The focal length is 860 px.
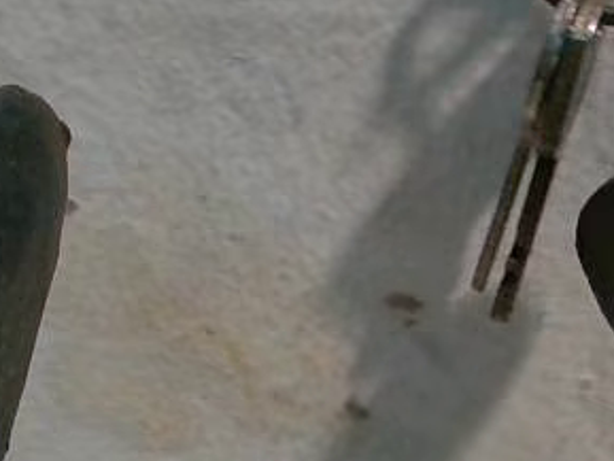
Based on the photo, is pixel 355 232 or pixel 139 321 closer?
pixel 355 232

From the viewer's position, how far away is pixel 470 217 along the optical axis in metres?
0.127

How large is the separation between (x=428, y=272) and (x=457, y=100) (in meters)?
0.029

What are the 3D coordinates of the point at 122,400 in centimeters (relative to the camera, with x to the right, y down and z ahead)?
(-3.8, 3.4, 17.9)

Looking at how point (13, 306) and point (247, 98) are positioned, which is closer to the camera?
point (13, 306)

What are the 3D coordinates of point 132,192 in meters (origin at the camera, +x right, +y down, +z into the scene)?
(-0.031, -0.007, 0.151)

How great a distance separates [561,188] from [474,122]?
0.58 inches

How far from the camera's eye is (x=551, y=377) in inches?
5.35

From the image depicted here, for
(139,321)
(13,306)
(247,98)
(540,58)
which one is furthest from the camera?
(139,321)

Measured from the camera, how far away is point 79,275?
0.165 metres

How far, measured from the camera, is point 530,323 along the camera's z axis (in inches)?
5.22

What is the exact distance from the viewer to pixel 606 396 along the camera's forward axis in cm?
13.3

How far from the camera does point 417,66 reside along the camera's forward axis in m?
0.119

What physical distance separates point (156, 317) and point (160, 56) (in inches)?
2.09

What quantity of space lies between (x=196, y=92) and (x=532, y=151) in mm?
52

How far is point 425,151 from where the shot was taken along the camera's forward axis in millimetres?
125

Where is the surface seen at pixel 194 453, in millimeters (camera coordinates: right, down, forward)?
(-23, 45, 179)

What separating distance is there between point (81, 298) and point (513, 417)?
0.083 m

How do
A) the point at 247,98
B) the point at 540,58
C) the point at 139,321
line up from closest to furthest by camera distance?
1. the point at 540,58
2. the point at 247,98
3. the point at 139,321

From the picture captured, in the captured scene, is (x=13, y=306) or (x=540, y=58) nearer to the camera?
(x=13, y=306)

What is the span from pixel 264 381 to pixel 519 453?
46mm

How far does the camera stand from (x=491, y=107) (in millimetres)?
118

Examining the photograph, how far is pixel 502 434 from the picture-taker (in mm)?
146
